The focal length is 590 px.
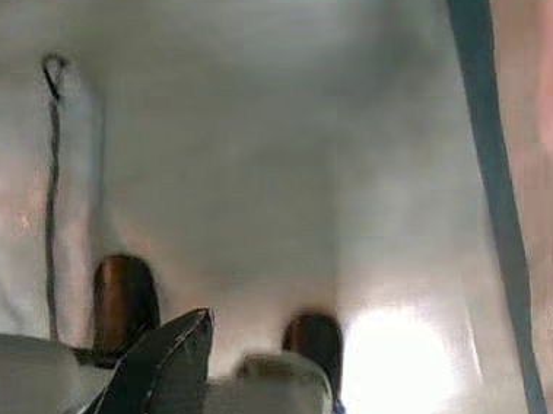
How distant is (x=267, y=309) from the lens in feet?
2.063

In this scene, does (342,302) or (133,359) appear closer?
(133,359)

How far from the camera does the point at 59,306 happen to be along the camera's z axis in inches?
24.79

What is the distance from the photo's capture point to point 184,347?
0.095 meters

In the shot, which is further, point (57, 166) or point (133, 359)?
point (57, 166)

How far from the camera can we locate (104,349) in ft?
1.988

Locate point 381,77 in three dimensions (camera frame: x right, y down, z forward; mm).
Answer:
(114, -138, 635)

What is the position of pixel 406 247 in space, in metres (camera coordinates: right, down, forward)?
(0.138, 0.043, 0.611)

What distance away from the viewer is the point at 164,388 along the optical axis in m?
0.084

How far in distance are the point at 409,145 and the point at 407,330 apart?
0.642ft

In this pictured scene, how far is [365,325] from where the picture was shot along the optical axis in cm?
60.3

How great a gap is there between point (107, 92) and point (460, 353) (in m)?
0.473

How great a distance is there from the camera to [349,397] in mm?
601

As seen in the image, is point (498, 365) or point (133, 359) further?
point (498, 365)

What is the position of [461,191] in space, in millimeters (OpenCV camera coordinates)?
(196, -16, 607)

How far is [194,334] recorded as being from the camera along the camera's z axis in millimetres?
101

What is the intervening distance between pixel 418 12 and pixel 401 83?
0.080 meters

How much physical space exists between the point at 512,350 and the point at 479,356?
1.38 inches

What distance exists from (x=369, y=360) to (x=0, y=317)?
38.9cm

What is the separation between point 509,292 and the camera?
58.4cm

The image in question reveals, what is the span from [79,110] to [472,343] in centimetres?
48.6
